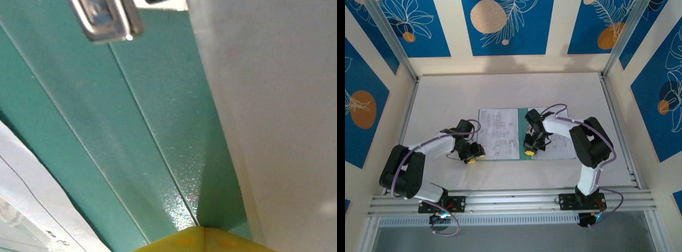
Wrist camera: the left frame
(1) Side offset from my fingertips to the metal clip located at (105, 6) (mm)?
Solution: 16 left
